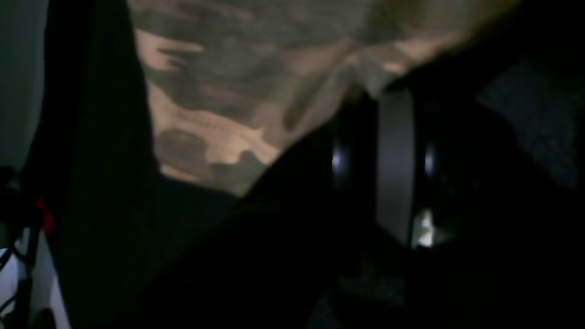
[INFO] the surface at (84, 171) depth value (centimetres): 50.6
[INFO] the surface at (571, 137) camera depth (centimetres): 10.2
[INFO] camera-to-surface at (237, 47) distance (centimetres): 14.2
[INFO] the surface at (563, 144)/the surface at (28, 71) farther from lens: surface at (28, 71)
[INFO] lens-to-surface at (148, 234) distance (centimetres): 34.4
